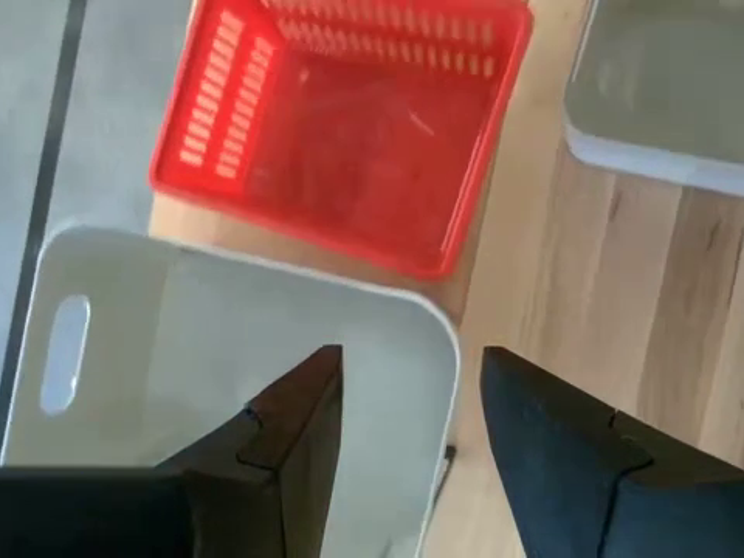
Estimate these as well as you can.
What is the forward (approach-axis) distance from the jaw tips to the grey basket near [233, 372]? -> The along-axis distance from the fingertips to the grey basket near [233, 372] works out to 16 centimeters.
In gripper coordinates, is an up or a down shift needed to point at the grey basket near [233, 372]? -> In the gripper's frame, pointing straight at the grey basket near [233, 372] requires the gripper to move down.
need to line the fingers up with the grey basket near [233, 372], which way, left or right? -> To line up with the grey basket near [233, 372], the gripper must shift left.
